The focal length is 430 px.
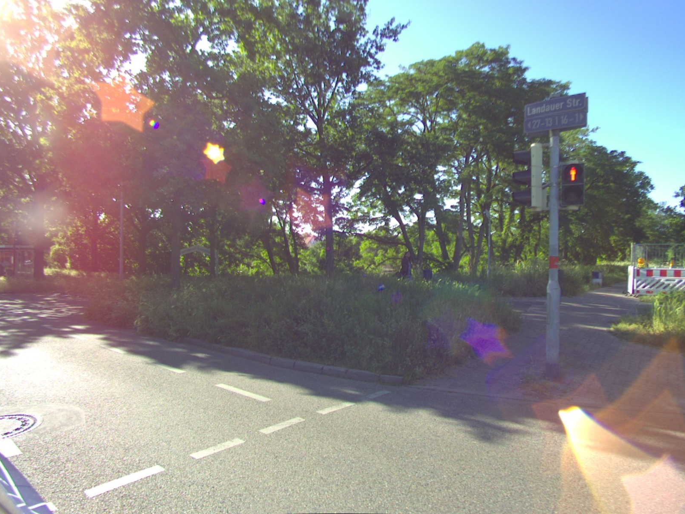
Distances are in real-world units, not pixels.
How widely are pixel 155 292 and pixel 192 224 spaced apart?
976cm

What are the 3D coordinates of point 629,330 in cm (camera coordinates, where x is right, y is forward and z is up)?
(519, 774, -129)

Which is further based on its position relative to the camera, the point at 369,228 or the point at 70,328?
the point at 369,228

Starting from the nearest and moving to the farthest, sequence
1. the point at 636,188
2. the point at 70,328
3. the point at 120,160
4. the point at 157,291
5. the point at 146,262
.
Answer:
the point at 70,328, the point at 120,160, the point at 157,291, the point at 636,188, the point at 146,262

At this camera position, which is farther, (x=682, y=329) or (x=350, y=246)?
(x=350, y=246)

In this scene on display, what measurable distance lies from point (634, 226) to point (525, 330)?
5275 centimetres

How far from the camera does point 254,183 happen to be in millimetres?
11450

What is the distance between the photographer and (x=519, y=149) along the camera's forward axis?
5.79 meters

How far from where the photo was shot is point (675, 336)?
7.04 metres

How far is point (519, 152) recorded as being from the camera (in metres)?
5.78

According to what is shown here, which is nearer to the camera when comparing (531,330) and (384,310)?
(384,310)

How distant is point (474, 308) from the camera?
7.80 meters

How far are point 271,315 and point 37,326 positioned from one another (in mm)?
6575

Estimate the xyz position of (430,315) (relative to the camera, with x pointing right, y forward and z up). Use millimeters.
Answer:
(1405, 6778, -900)

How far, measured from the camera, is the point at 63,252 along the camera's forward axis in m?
43.0

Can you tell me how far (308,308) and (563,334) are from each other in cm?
464

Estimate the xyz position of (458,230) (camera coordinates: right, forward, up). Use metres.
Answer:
(8.05, 29.56, 1.78)

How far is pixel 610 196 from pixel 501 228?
1119 cm

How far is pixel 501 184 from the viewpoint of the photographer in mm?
32542

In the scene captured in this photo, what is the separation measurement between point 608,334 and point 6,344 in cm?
1089

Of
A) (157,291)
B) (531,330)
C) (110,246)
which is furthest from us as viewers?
(110,246)

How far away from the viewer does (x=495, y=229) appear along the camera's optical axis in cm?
4035

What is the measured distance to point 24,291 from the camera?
2036cm
